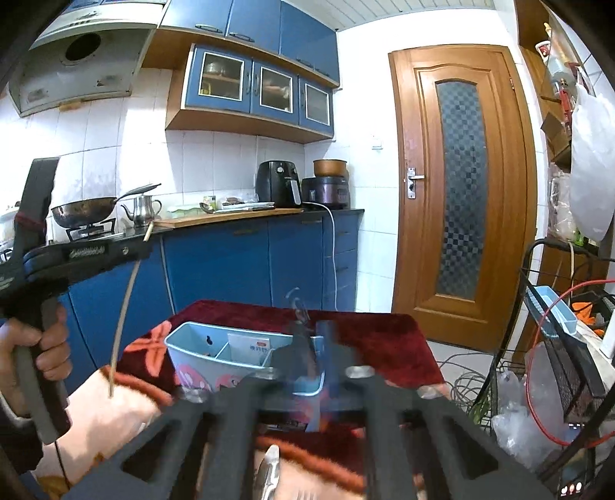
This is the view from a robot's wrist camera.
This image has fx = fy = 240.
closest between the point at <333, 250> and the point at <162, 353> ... the point at <162, 353>
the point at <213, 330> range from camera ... 28.5 cm
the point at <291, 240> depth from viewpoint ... 113.2 cm
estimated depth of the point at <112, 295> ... 56.6 cm
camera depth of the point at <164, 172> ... 102.0 cm
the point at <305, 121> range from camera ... 128.2 cm
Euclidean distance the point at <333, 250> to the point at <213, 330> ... 114.8 cm
